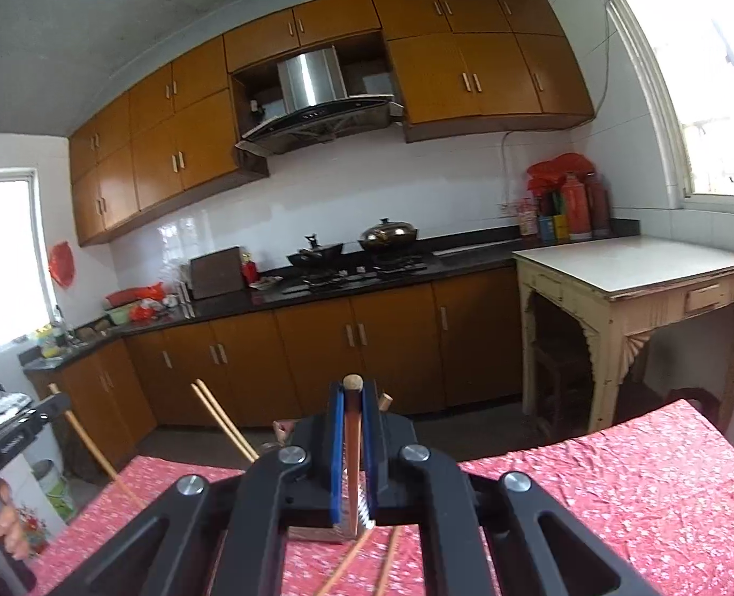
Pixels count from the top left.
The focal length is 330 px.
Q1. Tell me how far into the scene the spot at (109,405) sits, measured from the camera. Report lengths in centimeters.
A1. Around 138.7 cm.

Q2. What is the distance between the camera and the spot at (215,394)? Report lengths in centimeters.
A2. It's about 162.2 cm away.

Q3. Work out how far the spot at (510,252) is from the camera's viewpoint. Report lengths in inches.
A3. Approximately 57.3 in.

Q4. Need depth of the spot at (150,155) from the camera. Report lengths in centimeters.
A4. Around 153.7 cm.

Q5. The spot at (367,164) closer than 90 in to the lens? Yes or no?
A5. Yes.

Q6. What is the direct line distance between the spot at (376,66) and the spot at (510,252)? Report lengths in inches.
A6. Roughly 53.2 in.

